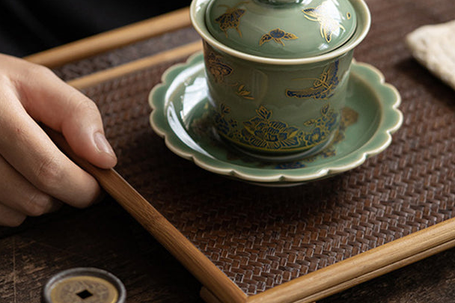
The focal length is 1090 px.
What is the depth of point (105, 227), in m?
0.553
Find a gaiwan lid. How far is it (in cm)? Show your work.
Location: (281, 11)
Edge pixels: (206, 10), (355, 11)
Span in the image = sqrt((355 - 206)**2 + (11 - 10)**2) = 149 px
True span ~ 7.0 cm
Depth = focal length * true span / span in the image = 1090 * 7.0 / 149 = 51.2 cm
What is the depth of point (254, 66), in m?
0.509
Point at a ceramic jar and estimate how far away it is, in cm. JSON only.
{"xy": [278, 55], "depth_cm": 50.6}
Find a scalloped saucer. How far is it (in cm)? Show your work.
Location: (223, 160)
Edge pixels: (151, 124), (394, 131)
Span in the image = sqrt((394 - 151)**2 + (131 - 124)**2) = 243 px
True span ~ 12.5 cm
Depth = focal length * true span / span in the image = 1090 * 12.5 / 243 = 56.1 cm
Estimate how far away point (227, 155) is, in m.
0.548
